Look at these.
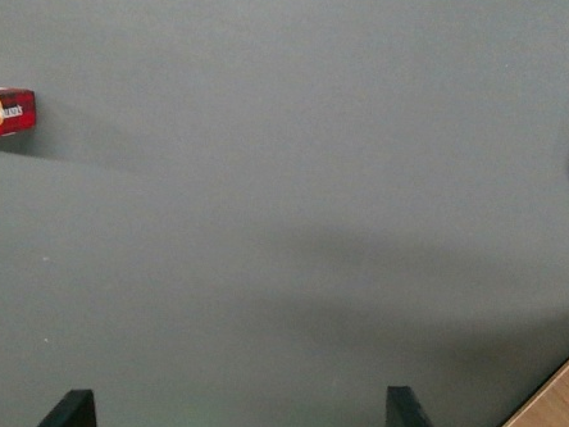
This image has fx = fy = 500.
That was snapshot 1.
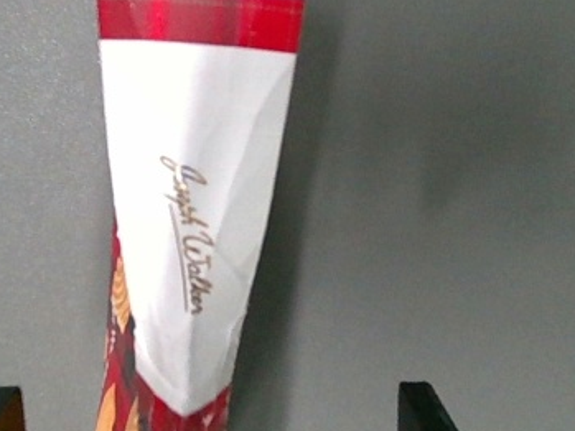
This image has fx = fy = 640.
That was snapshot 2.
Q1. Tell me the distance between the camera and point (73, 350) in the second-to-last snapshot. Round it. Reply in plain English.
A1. Seen from the camera, point (73, 350) in the second-to-last snapshot lies at a depth of 0.63 m.

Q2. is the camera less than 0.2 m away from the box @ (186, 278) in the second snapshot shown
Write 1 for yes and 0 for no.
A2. 1

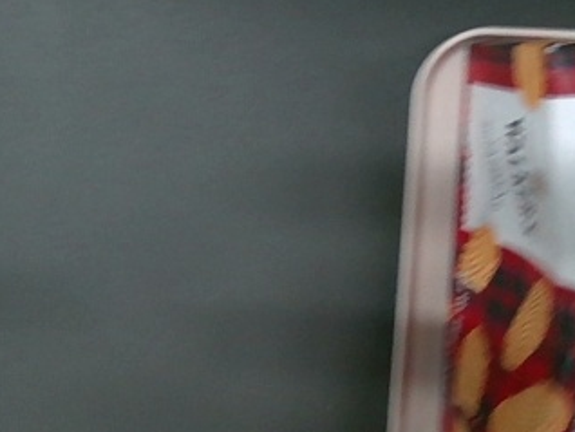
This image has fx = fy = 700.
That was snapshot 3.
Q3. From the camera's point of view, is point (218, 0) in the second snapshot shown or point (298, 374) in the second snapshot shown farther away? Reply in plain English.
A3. Between point (298, 374) in the second snapshot shown and point (218, 0) in the second snapshot shown, the more distant from the lens is point (298, 374) in the second snapshot shown.

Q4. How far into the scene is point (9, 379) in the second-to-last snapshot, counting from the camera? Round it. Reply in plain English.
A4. In camera coordinates, point (9, 379) in the second-to-last snapshot has a depth of 0.24 m.

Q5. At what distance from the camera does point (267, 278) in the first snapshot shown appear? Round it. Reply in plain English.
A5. From the lens, point (267, 278) in the first snapshot shown is about 0.59 m away.

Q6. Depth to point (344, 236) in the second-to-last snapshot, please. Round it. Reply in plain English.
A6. From where the picture was taken, point (344, 236) in the second-to-last snapshot is about 0.25 m away.

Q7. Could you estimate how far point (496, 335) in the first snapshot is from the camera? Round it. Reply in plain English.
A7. By my estimate, point (496, 335) in the first snapshot is 0.60 m from the camera.

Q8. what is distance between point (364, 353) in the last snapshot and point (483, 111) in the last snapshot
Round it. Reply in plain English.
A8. From point (364, 353) in the last snapshot to point (483, 111) in the last snapshot it is 0.15 m.

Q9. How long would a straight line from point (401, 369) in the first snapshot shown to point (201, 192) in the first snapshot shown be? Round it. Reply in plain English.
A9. Point (401, 369) in the first snapshot shown and point (201, 192) in the first snapshot shown sit about 0.33 m from each other.

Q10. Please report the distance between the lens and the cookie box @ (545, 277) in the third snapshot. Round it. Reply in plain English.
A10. The depth of the cookie box @ (545, 277) in the third snapshot is 0.29 m.

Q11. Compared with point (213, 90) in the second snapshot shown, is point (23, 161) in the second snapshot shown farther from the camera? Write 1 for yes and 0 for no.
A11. 1

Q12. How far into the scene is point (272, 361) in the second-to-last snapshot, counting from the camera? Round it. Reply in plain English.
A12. Point (272, 361) in the second-to-last snapshot appears at a camera distance of 0.26 m.

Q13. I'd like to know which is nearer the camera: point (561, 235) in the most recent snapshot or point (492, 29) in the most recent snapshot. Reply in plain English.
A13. Between point (561, 235) in the most recent snapshot and point (492, 29) in the most recent snapshot, the one that comes first in depth is point (561, 235) in the most recent snapshot.

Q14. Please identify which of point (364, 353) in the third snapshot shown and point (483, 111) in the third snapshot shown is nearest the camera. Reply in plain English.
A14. Out of point (364, 353) in the third snapshot shown and point (483, 111) in the third snapshot shown, closest to the camera is point (483, 111) in the third snapshot shown.

